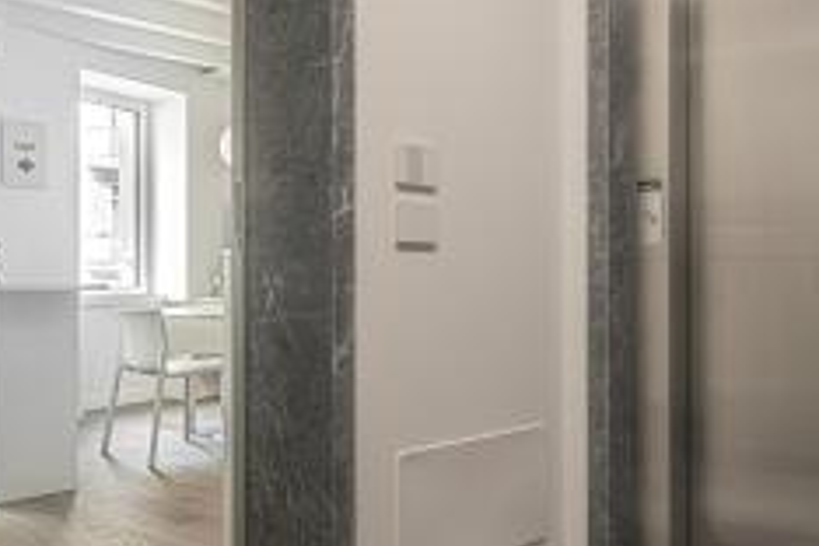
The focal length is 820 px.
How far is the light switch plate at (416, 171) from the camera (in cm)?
187.8
